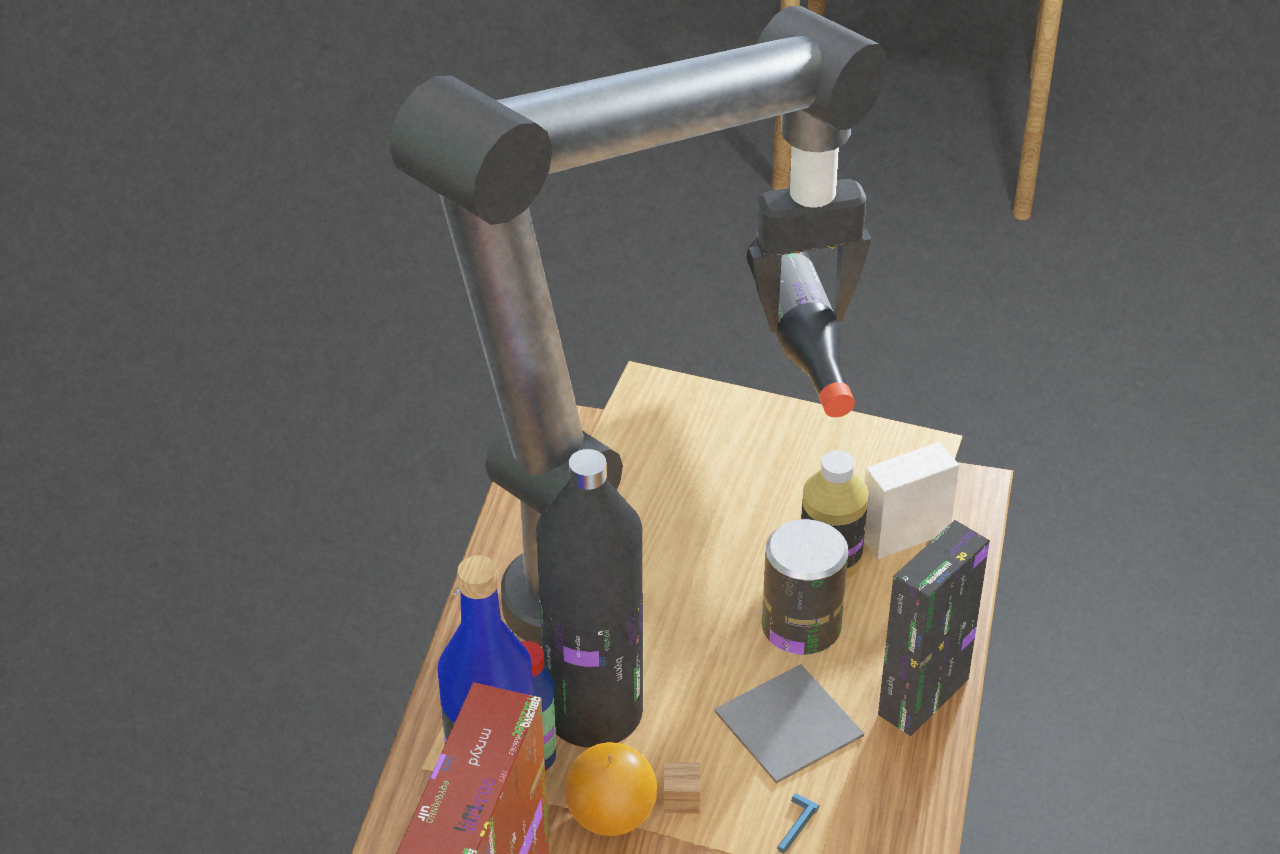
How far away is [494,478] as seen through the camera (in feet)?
6.502

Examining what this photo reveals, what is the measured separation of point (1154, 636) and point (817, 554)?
102.4 cm

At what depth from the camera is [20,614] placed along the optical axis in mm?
2915

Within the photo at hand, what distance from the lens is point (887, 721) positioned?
2.009 m

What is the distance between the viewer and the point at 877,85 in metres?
1.991

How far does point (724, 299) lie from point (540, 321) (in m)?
1.588

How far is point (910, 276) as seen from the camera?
340.4cm

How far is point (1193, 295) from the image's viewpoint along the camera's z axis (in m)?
3.370

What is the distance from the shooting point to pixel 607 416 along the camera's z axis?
2.294 metres

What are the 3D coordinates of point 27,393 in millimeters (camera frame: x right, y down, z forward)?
(-877, -48, 3220)

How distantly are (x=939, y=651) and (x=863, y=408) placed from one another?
1.265 metres

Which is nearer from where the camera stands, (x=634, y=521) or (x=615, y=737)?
(x=634, y=521)

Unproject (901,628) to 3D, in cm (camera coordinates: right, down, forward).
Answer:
(22.3, 17.2, 191.8)

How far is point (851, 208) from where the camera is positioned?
208.6cm

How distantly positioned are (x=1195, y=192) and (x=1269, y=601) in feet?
2.845

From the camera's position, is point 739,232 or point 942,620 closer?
point 942,620

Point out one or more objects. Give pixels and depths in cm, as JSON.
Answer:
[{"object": "can", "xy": [804, 586], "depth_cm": 199.4}]

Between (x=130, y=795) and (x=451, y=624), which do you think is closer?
(x=451, y=624)
